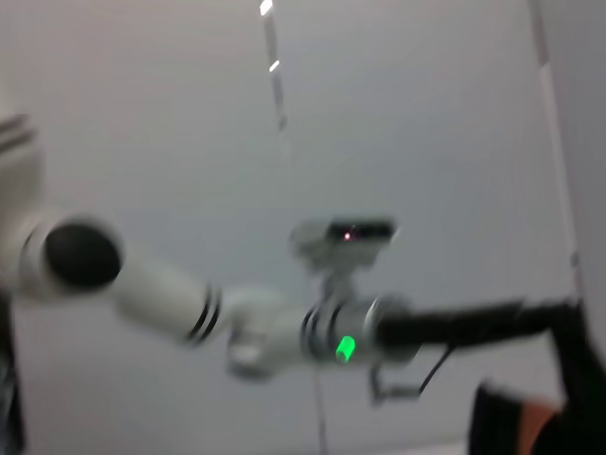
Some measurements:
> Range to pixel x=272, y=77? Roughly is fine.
0.83 metres
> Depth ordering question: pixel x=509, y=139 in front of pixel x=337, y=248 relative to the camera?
Nope
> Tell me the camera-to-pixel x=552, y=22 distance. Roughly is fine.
0.86 metres
